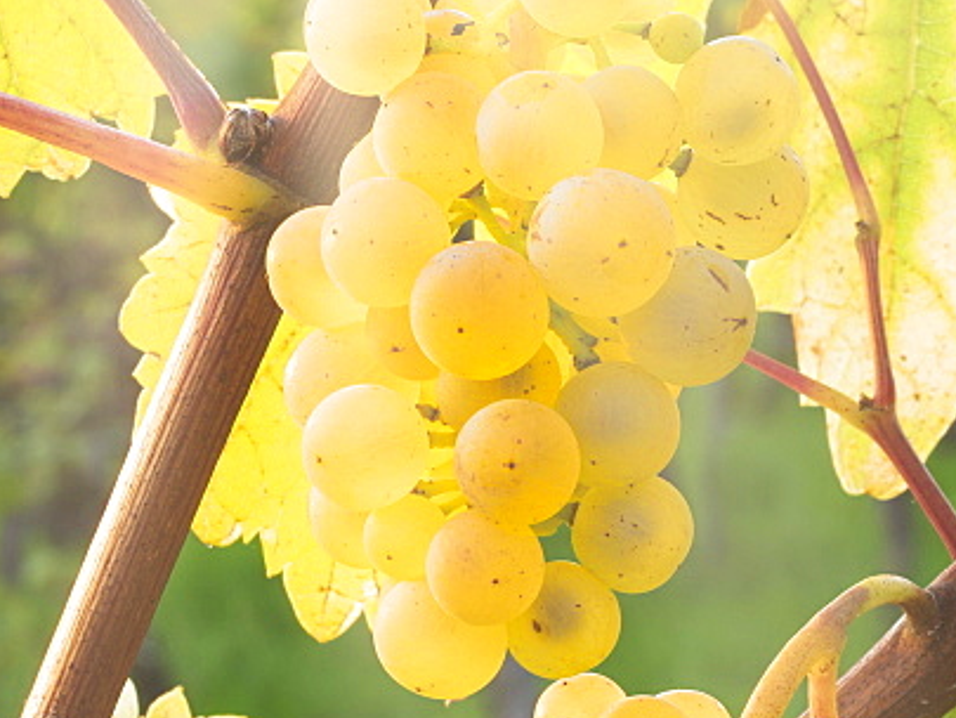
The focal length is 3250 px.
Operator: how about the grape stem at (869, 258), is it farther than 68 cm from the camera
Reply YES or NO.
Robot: NO
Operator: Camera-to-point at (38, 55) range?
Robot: roughly 40.7 cm
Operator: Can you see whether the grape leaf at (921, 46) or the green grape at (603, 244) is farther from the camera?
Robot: the grape leaf
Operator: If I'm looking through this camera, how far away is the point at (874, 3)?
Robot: roughly 42.0 cm
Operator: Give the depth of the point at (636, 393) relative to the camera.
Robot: roughly 32.0 cm
